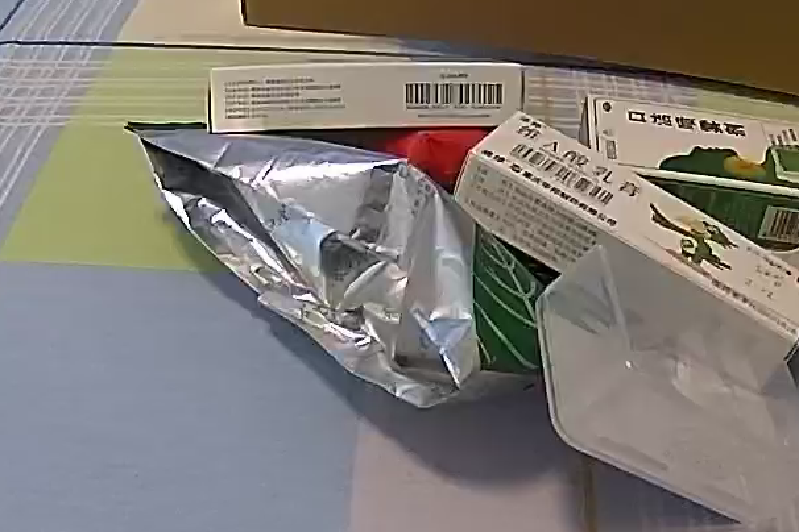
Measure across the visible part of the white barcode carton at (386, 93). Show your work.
Physical size ≈ 12.0 cm
Edges: (209, 97), (523, 90)
Apparent size = √((523 − 209)² + (97 − 90)²) = 314 px
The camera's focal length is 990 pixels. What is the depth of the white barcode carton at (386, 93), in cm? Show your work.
Depth = focal length × physical size / apparent size = 990 × 12.0 / 314 = 37.8 cm
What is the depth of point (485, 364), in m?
0.27
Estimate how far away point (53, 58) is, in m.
0.45
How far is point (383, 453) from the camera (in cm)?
29.8
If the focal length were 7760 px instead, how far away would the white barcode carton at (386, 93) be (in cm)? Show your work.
Depth = focal length × physical size / apparent size = 7760 × 12.0 / 314 = 296.6 cm
